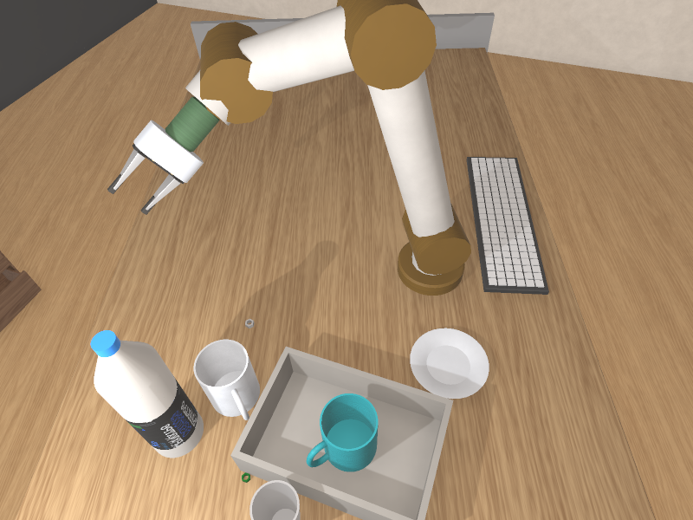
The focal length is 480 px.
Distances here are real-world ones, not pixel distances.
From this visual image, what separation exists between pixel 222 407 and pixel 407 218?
0.495m

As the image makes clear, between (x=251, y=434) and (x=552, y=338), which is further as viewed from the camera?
(x=552, y=338)

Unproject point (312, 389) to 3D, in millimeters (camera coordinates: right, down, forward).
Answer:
(-62, 236, 876)

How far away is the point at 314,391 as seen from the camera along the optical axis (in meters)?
0.874

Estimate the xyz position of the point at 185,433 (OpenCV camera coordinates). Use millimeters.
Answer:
(-259, 280, 774)

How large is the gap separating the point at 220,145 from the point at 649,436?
5.662 feet

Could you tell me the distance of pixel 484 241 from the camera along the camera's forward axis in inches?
42.27

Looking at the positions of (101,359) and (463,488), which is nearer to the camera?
(101,359)

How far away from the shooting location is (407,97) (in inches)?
26.14

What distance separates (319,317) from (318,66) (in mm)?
501

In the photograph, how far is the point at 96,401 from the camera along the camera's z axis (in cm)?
87.7

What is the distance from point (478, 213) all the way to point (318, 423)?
611 mm

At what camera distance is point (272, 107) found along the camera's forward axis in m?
1.473

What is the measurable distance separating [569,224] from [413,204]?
1.774m

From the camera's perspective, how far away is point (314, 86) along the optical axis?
1.541m

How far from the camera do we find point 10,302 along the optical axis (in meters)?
2.035

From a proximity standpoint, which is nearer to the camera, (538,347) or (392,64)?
(392,64)

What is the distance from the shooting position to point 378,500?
29.69 inches

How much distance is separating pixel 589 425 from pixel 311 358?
0.489 metres

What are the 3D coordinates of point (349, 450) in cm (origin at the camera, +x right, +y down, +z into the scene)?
(0.4, 27.9, 70.4)

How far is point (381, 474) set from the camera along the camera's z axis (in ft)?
2.554

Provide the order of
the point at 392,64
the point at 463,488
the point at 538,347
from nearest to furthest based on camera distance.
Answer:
the point at 392,64 < the point at 463,488 < the point at 538,347

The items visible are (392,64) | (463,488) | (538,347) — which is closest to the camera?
(392,64)
